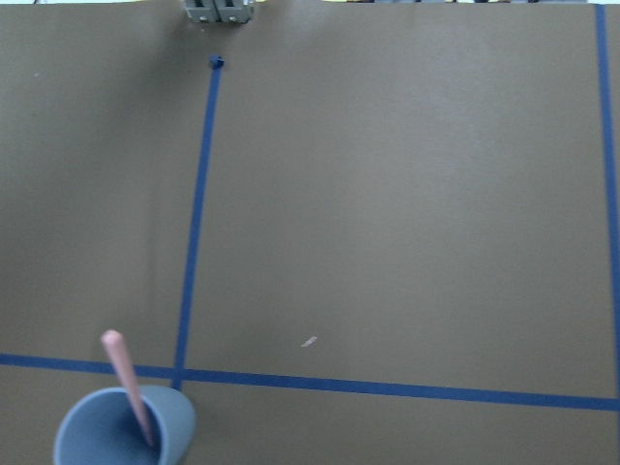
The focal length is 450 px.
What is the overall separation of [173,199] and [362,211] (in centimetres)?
19.2

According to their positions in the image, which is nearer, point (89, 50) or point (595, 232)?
point (595, 232)

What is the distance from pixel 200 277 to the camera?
437 mm

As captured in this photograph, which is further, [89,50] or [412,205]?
[89,50]

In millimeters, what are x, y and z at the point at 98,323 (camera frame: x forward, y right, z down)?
(435, -207, 89)

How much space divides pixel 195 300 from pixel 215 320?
28 millimetres

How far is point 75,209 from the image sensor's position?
0.464 meters

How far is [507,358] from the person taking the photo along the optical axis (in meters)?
0.399

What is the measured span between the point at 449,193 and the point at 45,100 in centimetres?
44.8

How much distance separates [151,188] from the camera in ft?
1.519

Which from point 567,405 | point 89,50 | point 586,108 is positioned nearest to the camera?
point 567,405

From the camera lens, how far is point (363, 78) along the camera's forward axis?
18.62 inches

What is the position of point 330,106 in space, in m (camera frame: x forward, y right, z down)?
(0.469, 0.021, -0.131)

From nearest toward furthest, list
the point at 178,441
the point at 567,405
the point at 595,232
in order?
1. the point at 178,441
2. the point at 567,405
3. the point at 595,232

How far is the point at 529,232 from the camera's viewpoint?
1.386 feet

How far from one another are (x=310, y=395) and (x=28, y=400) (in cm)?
26.8

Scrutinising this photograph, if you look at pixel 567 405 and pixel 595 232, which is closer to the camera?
pixel 567 405

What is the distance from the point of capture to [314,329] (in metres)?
0.418

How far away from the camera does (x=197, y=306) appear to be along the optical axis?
1.414ft

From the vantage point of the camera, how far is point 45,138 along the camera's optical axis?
48.6 cm

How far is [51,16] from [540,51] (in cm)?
54.9

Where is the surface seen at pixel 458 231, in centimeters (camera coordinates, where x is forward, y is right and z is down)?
(42.8, 14.1, 0.0)

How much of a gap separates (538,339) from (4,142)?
0.580 metres
